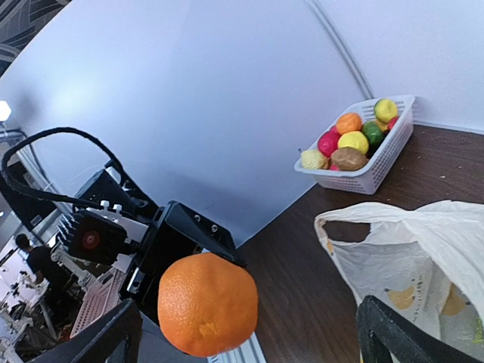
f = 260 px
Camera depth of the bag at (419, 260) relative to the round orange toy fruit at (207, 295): farther.
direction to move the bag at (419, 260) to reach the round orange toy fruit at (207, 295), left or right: left
